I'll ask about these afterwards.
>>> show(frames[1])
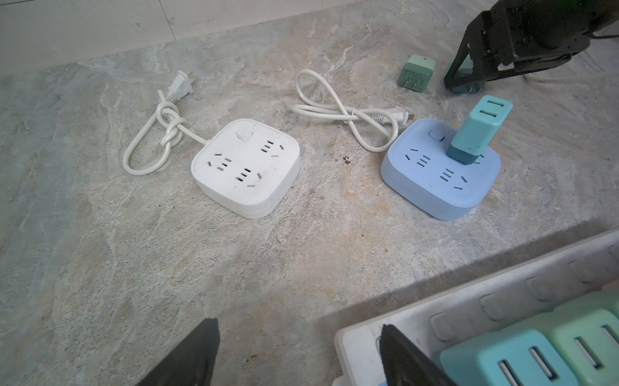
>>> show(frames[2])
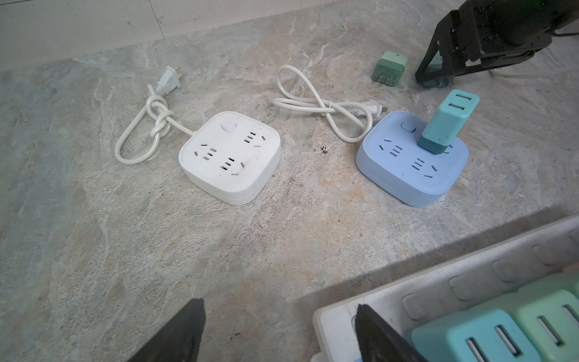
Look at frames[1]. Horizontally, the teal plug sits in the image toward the right.
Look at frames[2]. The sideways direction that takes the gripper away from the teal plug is left.
